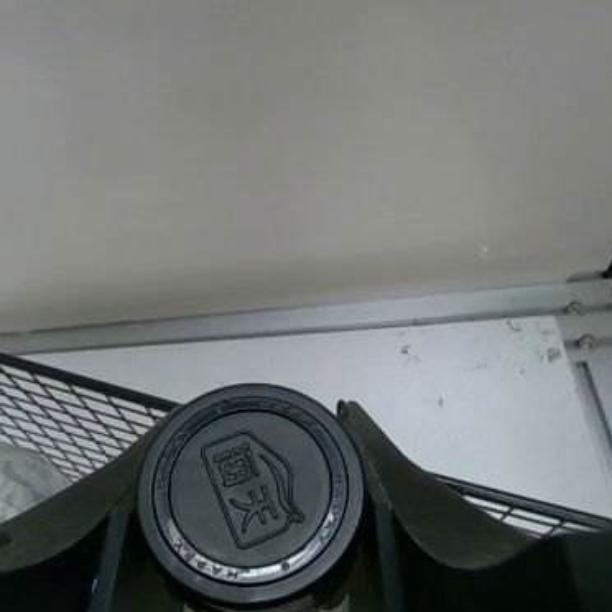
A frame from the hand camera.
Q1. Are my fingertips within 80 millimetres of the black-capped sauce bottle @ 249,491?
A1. Yes

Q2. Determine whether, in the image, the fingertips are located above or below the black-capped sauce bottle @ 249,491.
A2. Above

